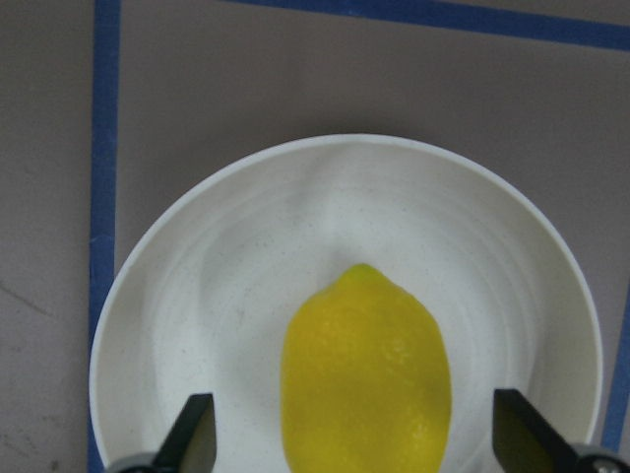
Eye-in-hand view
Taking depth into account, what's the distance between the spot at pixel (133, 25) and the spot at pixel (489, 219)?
15.9 cm
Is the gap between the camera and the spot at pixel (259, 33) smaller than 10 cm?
no
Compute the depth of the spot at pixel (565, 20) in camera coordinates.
18.5 cm
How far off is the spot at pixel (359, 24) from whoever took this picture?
18.1 cm
